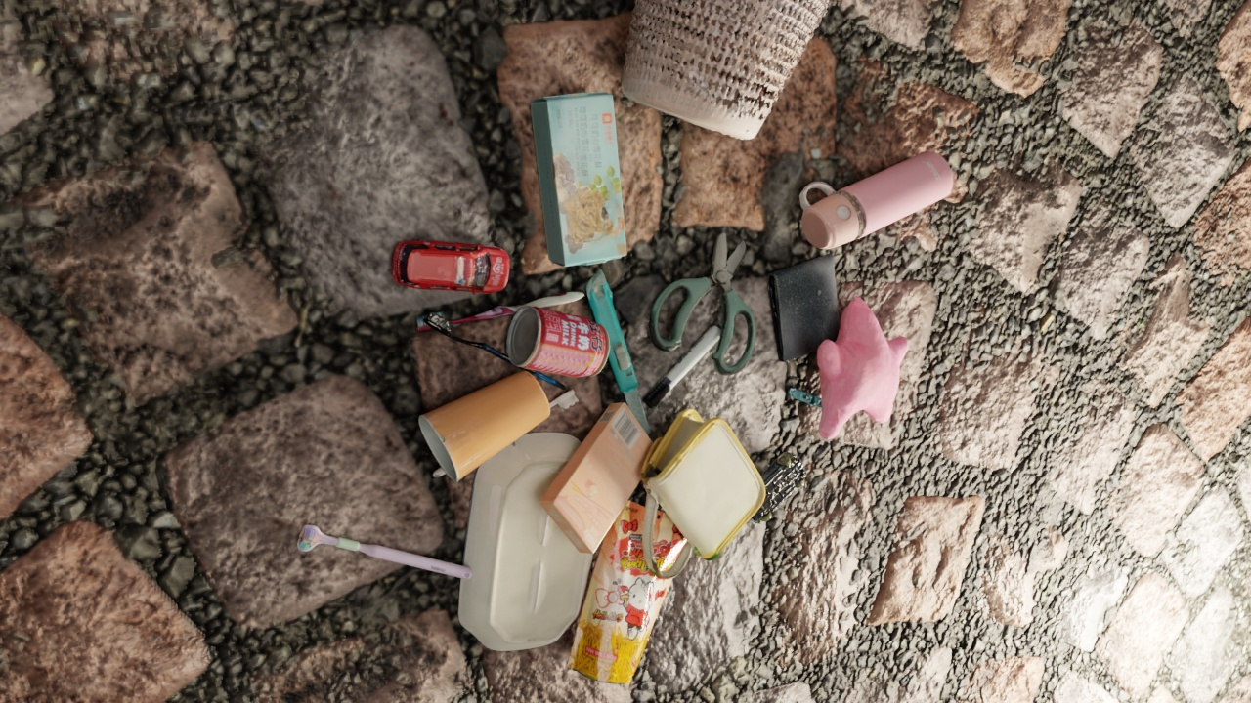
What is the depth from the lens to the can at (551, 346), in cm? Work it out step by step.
Edge pixels: (506, 333), (607, 356)
True size parallel to the image plane: about 11.1 cm
Size in the image = sqrt((607 - 506)^2 + (356 - 333)^2) = 104 px
Focal length: about 900 px
Distance = focal length * true size / size in the image = 900 * 11.1 / 104 = 96.1 cm
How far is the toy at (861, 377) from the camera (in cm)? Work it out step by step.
Edge pixels: (861, 298), (828, 441)
True size parallel to the image plane: about 18.8 cm
Size in the image = sqrt((861 - 828)^2 + (441 - 298)^2) = 147 px
Distance = focal length * true size / size in the image = 900 * 18.8 / 147 = 115.1 cm
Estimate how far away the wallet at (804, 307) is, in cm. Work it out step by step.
Edge pixels: (805, 261), (804, 355)
True size parallel to the image plane: about 11.9 cm
Size in the image = sqrt((805 - 804)^2 + (355 - 261)^2) = 94 px
Distance = focal length * true size / size in the image = 900 * 11.9 / 94 = 113.9 cm
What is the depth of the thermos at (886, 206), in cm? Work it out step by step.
Edge pixels: (800, 223), (953, 181)
True size parallel to the image plane: about 19.8 cm
Size in the image = sqrt((953 - 800)^2 + (223 - 181)^2) = 159 px
Distance = focal length * true size / size in the image = 900 * 19.8 / 159 = 112.1 cm
